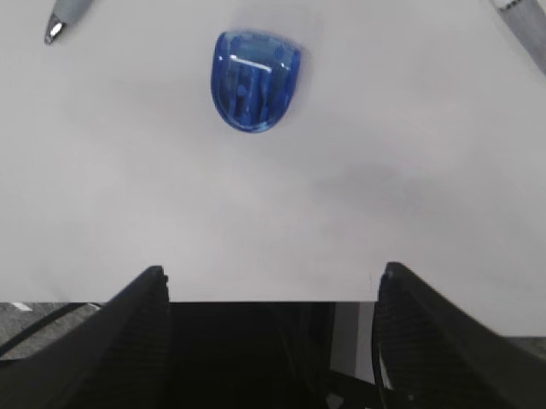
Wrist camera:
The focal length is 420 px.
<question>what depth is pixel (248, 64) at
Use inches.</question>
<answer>about 7.1 in</answer>
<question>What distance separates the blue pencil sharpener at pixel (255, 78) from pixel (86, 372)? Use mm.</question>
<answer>about 137 mm</answer>
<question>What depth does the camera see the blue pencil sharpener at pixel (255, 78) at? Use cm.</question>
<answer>about 18.1 cm</answer>
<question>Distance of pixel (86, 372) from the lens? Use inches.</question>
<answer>about 2.8 in</answer>
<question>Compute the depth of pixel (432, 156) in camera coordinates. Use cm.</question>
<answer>about 20.2 cm</answer>
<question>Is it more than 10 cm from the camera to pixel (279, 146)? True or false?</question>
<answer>true</answer>
